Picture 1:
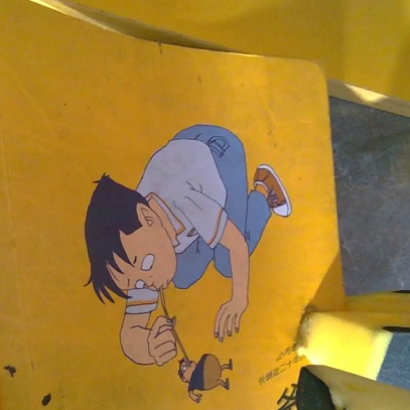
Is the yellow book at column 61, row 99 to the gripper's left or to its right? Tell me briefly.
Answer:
Looks like left.
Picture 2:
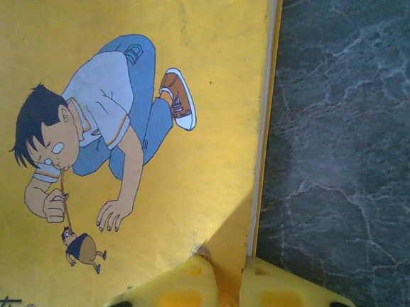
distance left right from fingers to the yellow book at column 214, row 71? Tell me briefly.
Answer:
Just about 0.5 centimetres to the left.
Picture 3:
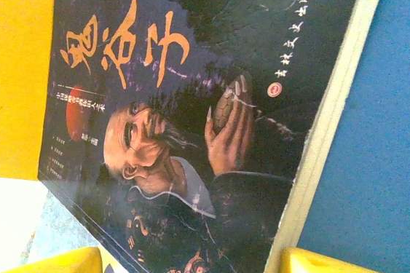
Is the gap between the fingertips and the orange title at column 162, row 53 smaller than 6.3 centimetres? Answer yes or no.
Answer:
no
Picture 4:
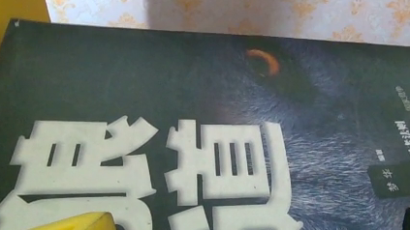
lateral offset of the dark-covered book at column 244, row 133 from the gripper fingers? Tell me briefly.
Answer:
Looks like 0.8 centimetres to the left.
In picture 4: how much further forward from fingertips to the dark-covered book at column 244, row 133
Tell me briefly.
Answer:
The dark-covered book at column 244, row 133 is 5.5 centimetres ahead.
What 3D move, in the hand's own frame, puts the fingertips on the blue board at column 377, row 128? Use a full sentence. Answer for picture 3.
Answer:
It needs 5.8 centimetres to the right, 4.1 centimetres up and 1.4 centimetres forward.
